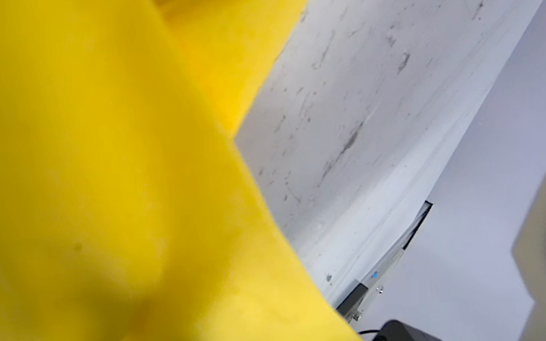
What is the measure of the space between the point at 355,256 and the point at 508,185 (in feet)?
1.09

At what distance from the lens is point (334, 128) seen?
0.18 m

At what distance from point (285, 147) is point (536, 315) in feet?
0.27

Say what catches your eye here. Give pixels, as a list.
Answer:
- paper napkin [55,134]

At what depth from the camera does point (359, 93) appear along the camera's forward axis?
18.3 cm

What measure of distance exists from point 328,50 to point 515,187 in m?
0.58

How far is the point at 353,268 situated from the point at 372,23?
309 millimetres

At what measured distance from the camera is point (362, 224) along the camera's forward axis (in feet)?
1.13

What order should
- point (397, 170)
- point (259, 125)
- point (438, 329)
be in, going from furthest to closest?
point (438, 329) > point (397, 170) > point (259, 125)

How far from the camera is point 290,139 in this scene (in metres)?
0.15

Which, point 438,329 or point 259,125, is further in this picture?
point 438,329

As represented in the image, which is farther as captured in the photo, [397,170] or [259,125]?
[397,170]

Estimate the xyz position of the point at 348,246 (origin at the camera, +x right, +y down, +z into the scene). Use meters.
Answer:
(0.048, 0.049, 0.349)

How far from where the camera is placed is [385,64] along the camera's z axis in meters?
0.19

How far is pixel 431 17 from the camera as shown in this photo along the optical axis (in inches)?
8.36

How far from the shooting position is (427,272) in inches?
29.66

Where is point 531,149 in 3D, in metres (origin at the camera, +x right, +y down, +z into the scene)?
(0.289, -0.026, 0.629)

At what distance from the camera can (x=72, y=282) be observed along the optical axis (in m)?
0.07
